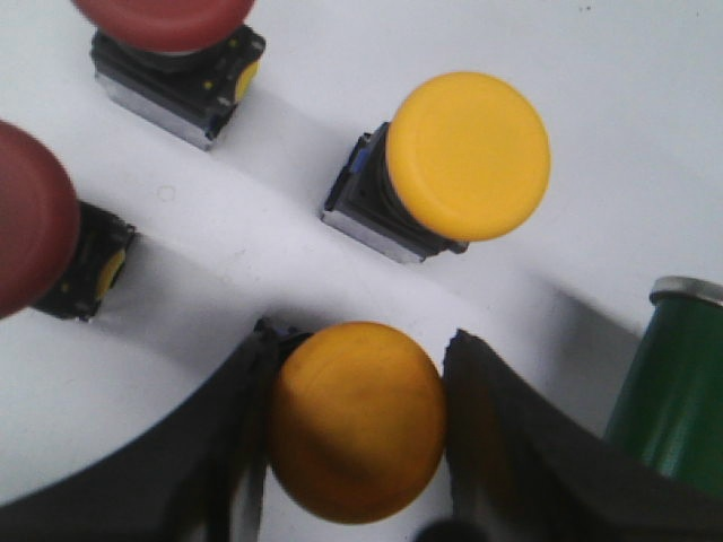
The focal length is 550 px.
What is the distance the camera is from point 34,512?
6.0 cm

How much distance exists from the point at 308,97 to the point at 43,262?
0.12 metres

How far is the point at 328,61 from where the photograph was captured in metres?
0.20

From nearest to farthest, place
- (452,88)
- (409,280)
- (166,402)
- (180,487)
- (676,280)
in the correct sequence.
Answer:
(180,487), (452,88), (676,280), (166,402), (409,280)

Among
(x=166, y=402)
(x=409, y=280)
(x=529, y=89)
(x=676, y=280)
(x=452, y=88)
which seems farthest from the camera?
(x=529, y=89)

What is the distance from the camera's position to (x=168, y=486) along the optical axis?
0.07m

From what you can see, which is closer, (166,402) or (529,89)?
(166,402)

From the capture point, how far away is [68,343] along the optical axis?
0.17 m

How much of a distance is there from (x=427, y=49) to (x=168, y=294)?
0.415ft

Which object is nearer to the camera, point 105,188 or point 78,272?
point 78,272

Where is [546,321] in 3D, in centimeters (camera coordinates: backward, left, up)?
(-20.6, -6.8, -2.8)

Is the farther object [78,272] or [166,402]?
[166,402]

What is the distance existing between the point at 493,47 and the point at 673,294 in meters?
0.12

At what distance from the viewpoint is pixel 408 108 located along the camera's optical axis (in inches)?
4.78

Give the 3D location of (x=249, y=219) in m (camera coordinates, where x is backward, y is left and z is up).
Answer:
(-0.183, 0.037, 0.009)

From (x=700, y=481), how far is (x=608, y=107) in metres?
0.14

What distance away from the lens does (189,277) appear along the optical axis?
0.18 meters

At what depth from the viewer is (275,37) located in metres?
0.19

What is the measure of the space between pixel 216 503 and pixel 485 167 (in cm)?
8.4

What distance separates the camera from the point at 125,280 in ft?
0.56

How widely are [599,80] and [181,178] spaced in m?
0.17

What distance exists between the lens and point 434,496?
0.622 ft

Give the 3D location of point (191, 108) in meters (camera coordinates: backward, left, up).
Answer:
(-0.150, 0.046, 0.037)
